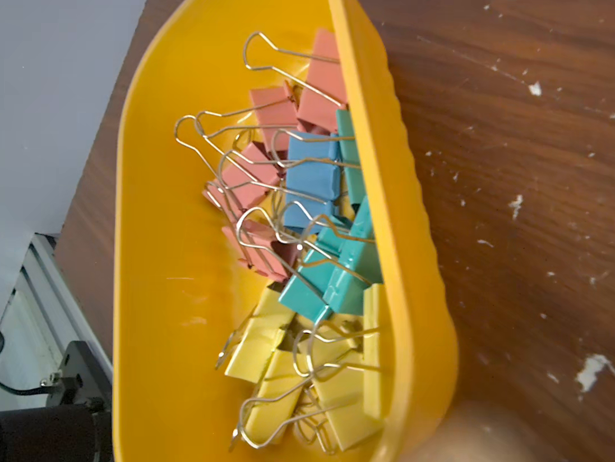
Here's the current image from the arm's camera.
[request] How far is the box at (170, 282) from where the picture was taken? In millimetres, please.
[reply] 246
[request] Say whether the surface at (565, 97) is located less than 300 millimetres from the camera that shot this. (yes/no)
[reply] Yes
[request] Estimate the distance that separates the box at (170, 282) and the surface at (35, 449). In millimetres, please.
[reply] 164
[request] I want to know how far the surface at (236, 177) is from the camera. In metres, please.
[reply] 0.269
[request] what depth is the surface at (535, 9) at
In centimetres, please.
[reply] 16.7
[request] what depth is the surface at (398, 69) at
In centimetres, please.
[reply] 21.7
